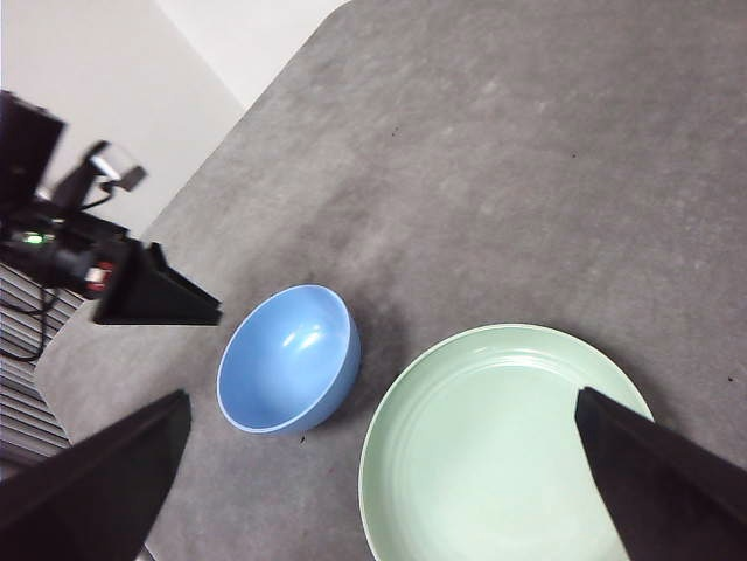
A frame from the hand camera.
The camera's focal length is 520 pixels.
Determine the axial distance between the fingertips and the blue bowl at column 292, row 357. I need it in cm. 33.4 centimetres
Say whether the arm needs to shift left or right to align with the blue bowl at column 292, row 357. left
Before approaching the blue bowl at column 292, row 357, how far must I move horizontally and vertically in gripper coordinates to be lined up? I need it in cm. left 8.6 centimetres, down 17.7 centimetres
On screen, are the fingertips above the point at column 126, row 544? yes
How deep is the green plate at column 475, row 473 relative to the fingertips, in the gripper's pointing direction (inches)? 7.3 inches
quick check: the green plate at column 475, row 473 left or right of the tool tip right
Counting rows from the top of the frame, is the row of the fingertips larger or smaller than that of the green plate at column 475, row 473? smaller
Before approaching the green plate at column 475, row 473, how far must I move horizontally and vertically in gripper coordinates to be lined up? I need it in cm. right 6.3 centimetres, down 18.4 centimetres
